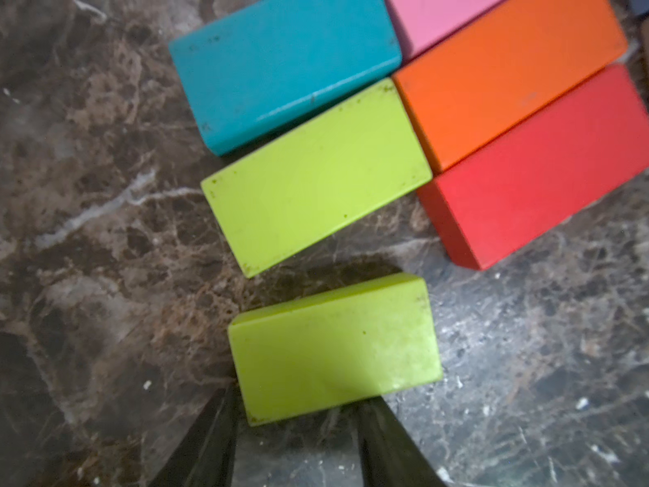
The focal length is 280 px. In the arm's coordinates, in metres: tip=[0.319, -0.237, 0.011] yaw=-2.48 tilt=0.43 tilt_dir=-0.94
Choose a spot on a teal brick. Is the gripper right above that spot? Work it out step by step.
Teal brick: at (285, 68)
Spot straight below the gripper: (295, 402)
Offset right in the picture ~ -0.003 m
Offset up in the picture ~ 0.097 m
Picture right, in the arm's axes = (cos(yaw), sin(yaw)) = (cos(-2.48), sin(-2.48)) = (-0.789, -0.614)
Picture up, in the arm's axes = (-sin(yaw), cos(yaw)) = (0.614, -0.789)
Move = offset right * picture right + offset up * picture up = -0.003 * (-0.789, -0.614) + 0.097 * (0.614, -0.789) = (0.062, -0.075) m
Target = tip + move = (0.319, -0.237) + (0.062, -0.075) = (0.381, -0.312) m
Length of the move = sqrt(0.062**2 + (-0.075)**2) = 0.097 m
Lined up (within 0.02 m)? 0.097 >= 0.02, so no
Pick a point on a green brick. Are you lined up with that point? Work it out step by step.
Green brick: at (332, 346)
Spot straight below the gripper: (295, 402)
Offset right in the picture ~ 0.011 m
Offset up in the picture ~ 0.023 m
Picture right, in the arm's axes = (cos(yaw), sin(yaw)) = (cos(-2.48), sin(-2.48)) = (-0.789, -0.614)
Picture up, in the arm's axes = (-sin(yaw), cos(yaw)) = (0.614, -0.789)
Move = offset right * picture right + offset up * picture up = 0.011 * (-0.789, -0.614) + 0.023 * (0.614, -0.789) = (0.005, -0.025) m
Target = tip + move = (0.319, -0.237) + (0.005, -0.025) = (0.324, -0.262) m
Length of the move = sqrt(0.005**2 + (-0.025)**2) = 0.025 m
Lined up (within 0.02 m)? 0.025 >= 0.02, so no
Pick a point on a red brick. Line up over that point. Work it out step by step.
Red brick: at (544, 171)
Spot straight below the gripper: (295, 402)
Offset right in the picture ~ 0.071 m
Offset up in the picture ~ 0.070 m
Picture right, in the arm's axes = (cos(yaw), sin(yaw)) = (cos(-2.48), sin(-2.48)) = (-0.789, -0.614)
Picture up, in the arm's axes = (-sin(yaw), cos(yaw)) = (0.614, -0.789)
Move = offset right * picture right + offset up * picture up = 0.071 * (-0.789, -0.614) + 0.070 * (0.614, -0.789) = (-0.013, -0.099) m
Target = tip + move = (0.319, -0.237) + (-0.013, -0.099) = (0.306, -0.336) m
Length of the move = sqrt((-0.013)**2 + (-0.099)**2) = 0.100 m
Already lined up (within 0.02 m)? 0.100 >= 0.02, so no
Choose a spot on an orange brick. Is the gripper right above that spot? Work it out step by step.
Orange brick: at (507, 77)
Spot straight below the gripper: (295, 402)
Offset right in the picture ~ 0.060 m
Offset up in the picture ~ 0.094 m
Picture right, in the arm's axes = (cos(yaw), sin(yaw)) = (cos(-2.48), sin(-2.48)) = (-0.789, -0.614)
Picture up, in the arm's axes = (-sin(yaw), cos(yaw)) = (0.614, -0.789)
Move = offset right * picture right + offset up * picture up = 0.060 * (-0.789, -0.614) + 0.094 * (0.614, -0.789) = (0.010, -0.111) m
Target = tip + move = (0.319, -0.237) + (0.010, -0.111) = (0.329, -0.348) m
Length of the move = sqrt(0.010**2 + (-0.111)**2) = 0.111 m
Lined up (within 0.02 m)? 0.111 >= 0.02, so no
